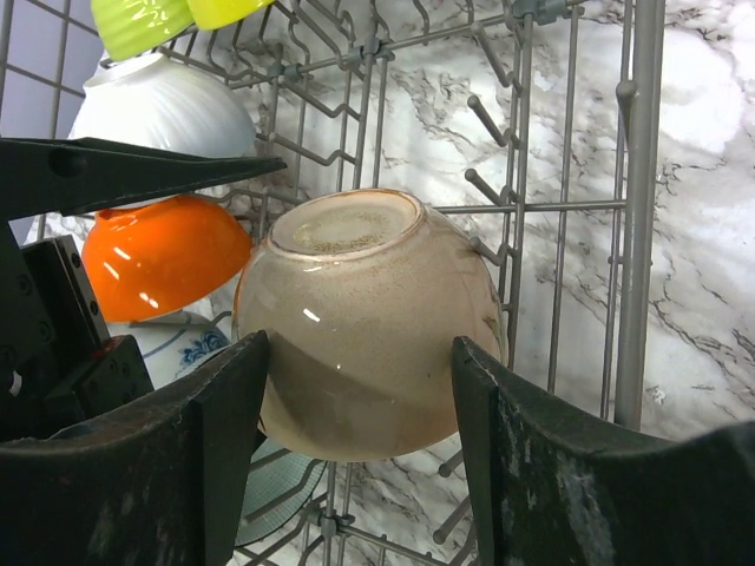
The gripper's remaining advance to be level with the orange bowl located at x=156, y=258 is 11.4 centimetres.
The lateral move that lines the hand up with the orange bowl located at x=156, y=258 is 13.1 centimetres to the left.
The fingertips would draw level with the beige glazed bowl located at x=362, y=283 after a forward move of 1.3 centimetres.
